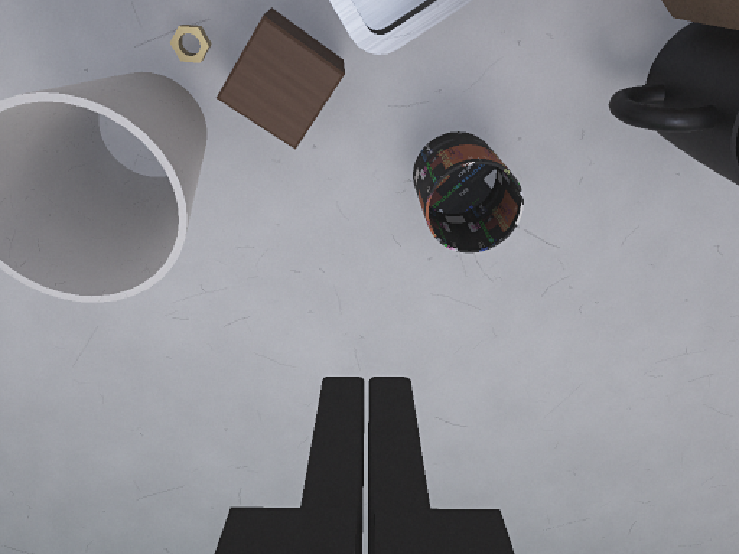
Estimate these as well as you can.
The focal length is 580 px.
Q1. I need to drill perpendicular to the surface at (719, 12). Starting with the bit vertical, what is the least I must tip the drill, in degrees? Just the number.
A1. 90

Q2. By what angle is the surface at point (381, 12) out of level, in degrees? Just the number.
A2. 0

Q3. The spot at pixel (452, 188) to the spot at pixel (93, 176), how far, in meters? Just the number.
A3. 0.19

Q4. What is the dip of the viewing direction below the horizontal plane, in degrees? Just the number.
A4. 61

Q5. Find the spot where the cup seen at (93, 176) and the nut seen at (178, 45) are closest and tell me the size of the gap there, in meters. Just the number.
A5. 0.01

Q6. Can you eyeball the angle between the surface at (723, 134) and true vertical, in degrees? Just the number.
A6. 1

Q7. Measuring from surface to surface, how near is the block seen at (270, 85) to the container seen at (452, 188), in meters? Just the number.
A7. 0.06

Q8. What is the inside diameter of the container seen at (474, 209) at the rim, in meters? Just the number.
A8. 0.05

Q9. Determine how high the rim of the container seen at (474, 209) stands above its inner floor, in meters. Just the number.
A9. 0.05

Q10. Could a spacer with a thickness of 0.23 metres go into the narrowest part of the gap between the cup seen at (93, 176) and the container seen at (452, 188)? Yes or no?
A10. no

